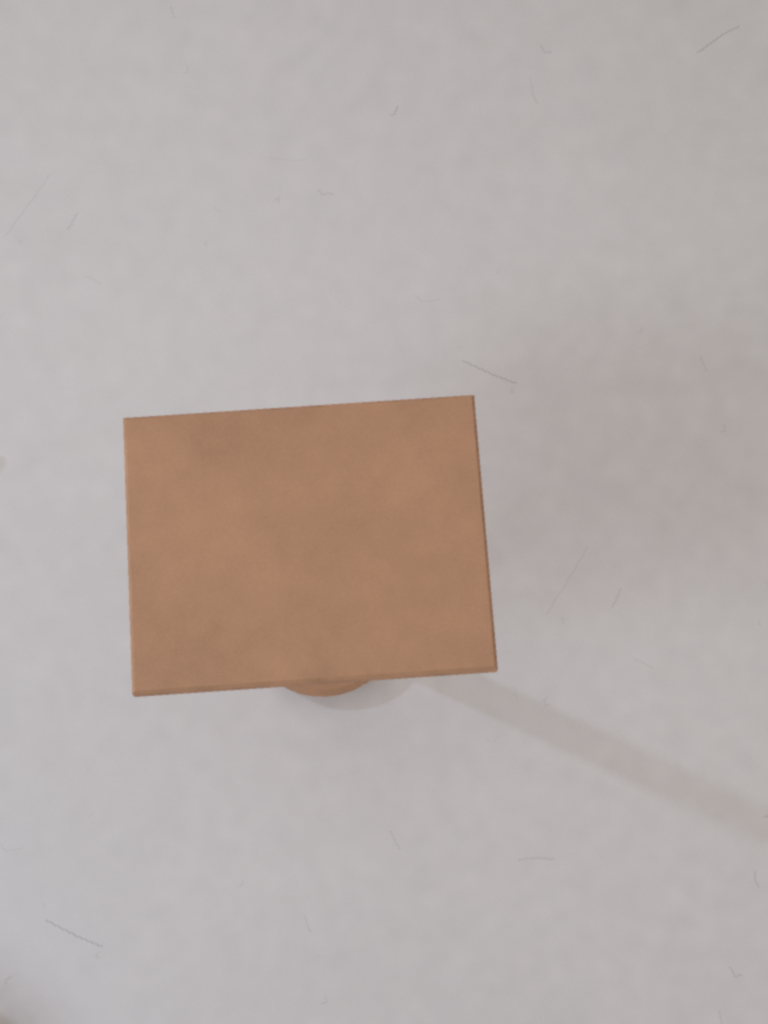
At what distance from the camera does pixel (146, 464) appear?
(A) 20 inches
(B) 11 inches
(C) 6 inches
(A) 20 inches
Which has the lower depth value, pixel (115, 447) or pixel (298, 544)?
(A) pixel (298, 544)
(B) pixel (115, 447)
(A) pixel (298, 544)
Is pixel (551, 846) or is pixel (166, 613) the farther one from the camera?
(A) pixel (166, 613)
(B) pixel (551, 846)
(B) pixel (551, 846)
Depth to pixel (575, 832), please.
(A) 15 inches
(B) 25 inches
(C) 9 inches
(B) 25 inches
